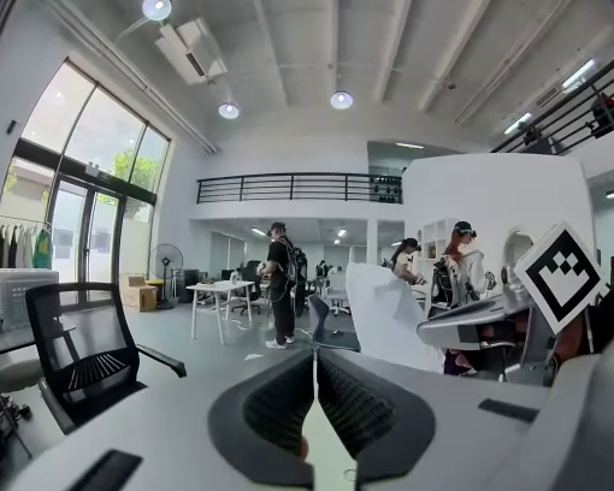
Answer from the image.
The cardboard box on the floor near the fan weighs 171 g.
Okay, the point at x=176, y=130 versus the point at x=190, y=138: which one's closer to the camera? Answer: point at x=176, y=130
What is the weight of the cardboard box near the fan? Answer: 171 g
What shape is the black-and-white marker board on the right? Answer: Square, tilted like a diamond
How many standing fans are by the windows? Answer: One
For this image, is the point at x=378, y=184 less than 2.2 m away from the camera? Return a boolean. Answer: False
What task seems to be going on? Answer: People wearing backpacks and head-mounted gear seem to be working at tables, perhaps recording demonstrations.
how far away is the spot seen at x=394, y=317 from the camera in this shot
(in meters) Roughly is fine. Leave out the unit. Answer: 0.2
